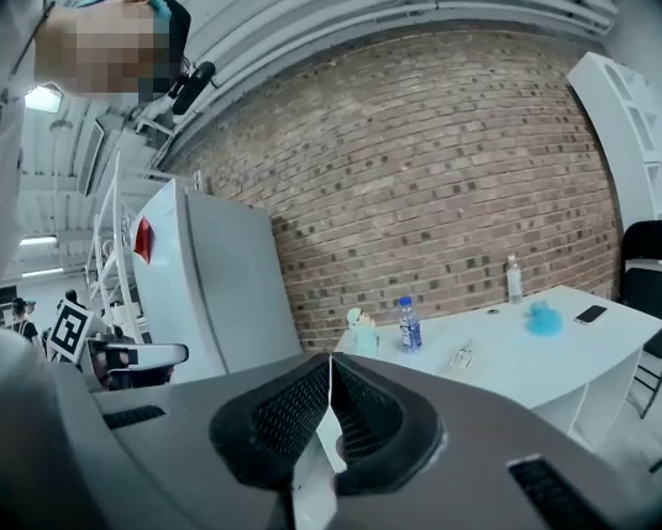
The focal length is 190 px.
What distance is there between the point at (453, 231) and the point at (220, 231)? Measure in inches.

39.2

Judge whether the point at (364, 305) lies more than 20 in away from the camera.

yes

Along the viewing direction, how far away is the point at (318, 336)? Measure in inches.

41.0

